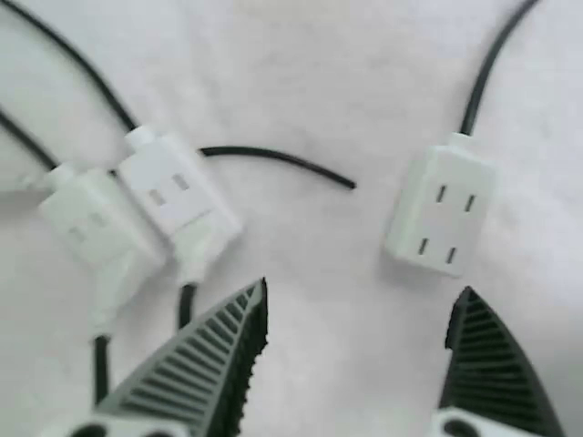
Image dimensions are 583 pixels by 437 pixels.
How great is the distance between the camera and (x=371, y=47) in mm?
168

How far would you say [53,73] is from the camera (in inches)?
6.95

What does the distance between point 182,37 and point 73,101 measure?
5.6cm

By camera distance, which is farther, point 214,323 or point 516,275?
point 516,275

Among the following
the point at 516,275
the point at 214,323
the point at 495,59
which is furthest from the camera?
the point at 516,275

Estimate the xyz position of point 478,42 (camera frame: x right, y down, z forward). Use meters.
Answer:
(0.075, -0.071, 0.166)

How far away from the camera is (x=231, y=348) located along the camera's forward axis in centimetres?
9.8

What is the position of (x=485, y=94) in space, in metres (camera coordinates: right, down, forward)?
(0.079, -0.052, 0.170)

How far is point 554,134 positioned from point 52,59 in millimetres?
214

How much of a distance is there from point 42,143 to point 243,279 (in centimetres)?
10.8

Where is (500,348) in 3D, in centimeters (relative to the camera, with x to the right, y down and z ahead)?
(4.9, 3.0, 9.7)

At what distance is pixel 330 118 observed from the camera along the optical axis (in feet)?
0.574

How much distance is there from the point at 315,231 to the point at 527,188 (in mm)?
93

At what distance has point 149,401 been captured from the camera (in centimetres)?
8.1

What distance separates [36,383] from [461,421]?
0.215 m

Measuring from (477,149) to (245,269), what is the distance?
0.376 feet

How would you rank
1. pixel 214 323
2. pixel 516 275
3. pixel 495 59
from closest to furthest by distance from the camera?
pixel 214 323
pixel 495 59
pixel 516 275

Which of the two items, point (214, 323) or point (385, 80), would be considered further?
point (385, 80)

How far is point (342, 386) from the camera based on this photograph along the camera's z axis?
0.658 feet

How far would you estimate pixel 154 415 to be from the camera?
0.078m

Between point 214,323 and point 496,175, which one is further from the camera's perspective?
point 496,175

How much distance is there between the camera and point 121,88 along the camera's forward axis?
0.579ft

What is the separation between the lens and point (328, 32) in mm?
167
